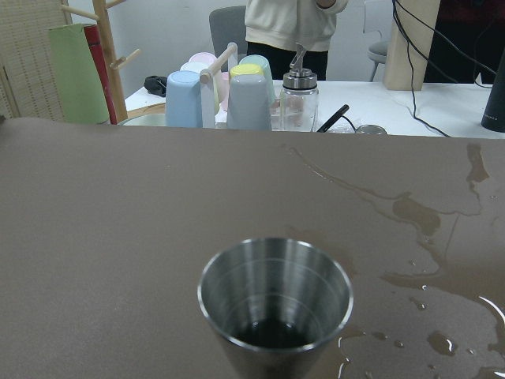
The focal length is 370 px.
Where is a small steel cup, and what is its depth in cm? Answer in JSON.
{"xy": [276, 296], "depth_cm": 13.8}
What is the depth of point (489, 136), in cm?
76.8
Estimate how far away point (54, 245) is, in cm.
31.2
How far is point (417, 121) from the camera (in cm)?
84.0
